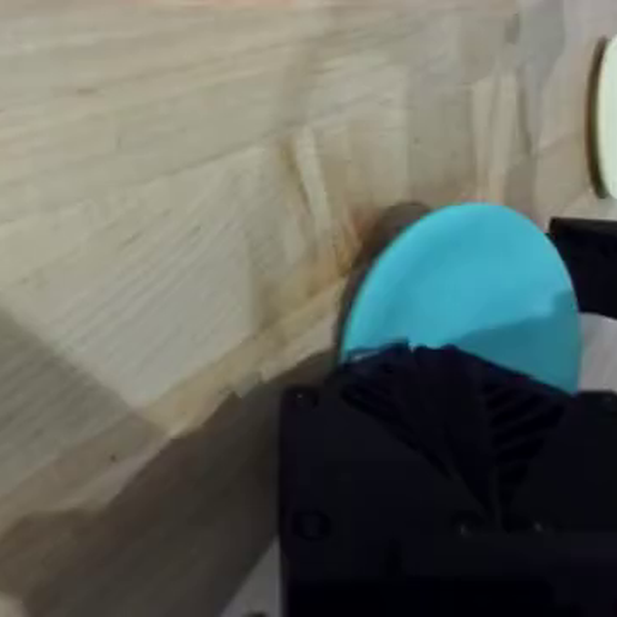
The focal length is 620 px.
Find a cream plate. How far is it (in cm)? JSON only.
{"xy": [612, 117], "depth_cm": 45.5}
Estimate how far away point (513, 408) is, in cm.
16.2
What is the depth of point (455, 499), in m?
0.13
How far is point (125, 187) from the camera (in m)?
0.13
